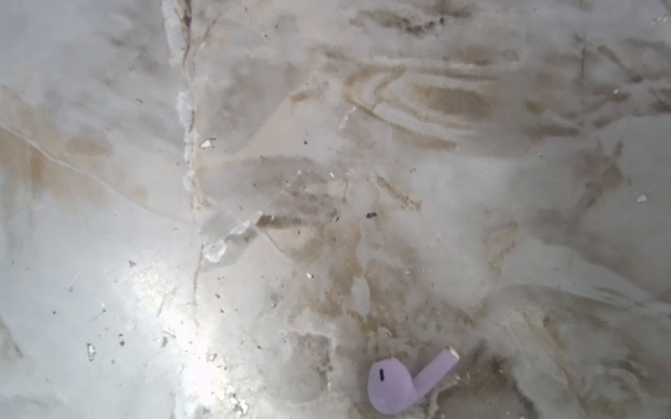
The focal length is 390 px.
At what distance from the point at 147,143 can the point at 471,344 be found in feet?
0.436

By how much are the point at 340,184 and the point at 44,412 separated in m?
0.130

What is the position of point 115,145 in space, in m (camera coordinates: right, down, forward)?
(-0.079, -0.021, 0.139)

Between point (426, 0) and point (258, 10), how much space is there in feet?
0.195

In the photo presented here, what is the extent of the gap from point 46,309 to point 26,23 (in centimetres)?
9.6

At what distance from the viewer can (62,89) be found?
5.54 inches

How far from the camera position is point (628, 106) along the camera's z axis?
0.140m

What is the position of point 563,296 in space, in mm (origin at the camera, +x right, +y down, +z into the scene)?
(80, 29, 135)

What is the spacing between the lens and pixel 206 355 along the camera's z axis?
0.439ft

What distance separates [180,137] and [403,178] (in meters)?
0.080

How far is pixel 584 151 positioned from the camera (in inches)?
5.45

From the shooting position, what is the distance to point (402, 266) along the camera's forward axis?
0.445 ft

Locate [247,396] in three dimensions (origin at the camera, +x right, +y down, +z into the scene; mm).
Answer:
(-31, 63, 133)

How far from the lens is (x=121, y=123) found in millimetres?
140

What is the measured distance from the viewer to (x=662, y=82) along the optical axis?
0.460 feet

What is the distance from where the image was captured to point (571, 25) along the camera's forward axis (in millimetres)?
142

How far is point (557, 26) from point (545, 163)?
0.046 m

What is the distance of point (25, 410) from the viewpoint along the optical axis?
133 millimetres
